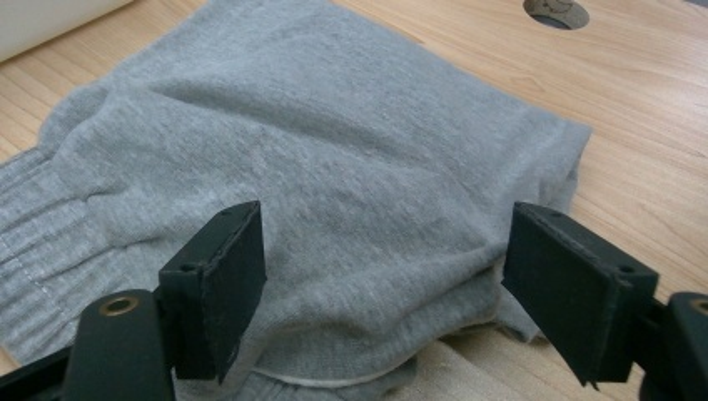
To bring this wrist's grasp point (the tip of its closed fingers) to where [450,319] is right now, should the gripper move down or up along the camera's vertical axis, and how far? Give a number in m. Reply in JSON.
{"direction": "down", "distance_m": 0.025}

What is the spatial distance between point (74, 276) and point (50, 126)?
0.196 feet

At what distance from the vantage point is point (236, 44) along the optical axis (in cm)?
19.3

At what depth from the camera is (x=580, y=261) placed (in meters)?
0.070

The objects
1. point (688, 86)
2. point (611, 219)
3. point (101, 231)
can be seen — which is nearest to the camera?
point (101, 231)

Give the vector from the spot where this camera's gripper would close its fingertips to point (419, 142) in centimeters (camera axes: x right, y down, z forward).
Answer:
(1.7, -2.9, 2.8)

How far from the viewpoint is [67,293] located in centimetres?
9.9

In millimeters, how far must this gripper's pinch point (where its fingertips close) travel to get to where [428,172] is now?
27

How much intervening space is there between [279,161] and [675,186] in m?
0.209

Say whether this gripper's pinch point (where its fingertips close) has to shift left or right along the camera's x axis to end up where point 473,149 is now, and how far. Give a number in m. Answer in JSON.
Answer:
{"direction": "right", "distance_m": 0.038}

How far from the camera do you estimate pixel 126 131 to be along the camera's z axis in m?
0.115

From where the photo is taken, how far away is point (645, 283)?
62 mm

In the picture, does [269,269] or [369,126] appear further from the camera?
[369,126]

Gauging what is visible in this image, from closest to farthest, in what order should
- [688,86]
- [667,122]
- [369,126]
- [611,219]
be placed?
[369,126]
[611,219]
[667,122]
[688,86]

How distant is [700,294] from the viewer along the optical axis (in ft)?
0.199

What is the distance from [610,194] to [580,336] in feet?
0.482

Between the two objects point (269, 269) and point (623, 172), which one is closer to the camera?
point (269, 269)

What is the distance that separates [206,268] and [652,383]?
7.7cm

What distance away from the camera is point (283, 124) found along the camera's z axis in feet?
0.452

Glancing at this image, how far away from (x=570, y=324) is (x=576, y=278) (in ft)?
0.033

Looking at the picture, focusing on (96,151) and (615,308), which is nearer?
(615,308)

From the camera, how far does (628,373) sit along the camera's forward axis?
6.7 centimetres

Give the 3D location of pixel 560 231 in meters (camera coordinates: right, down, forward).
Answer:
(0.045, 0.007, 0.078)

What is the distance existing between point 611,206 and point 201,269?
7.73 inches

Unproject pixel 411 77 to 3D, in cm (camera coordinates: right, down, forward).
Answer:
(2.5, -5.3, 15.7)

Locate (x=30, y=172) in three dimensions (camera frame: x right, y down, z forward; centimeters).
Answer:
(-10.5, -0.9, 11.7)

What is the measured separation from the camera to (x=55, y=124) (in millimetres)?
125
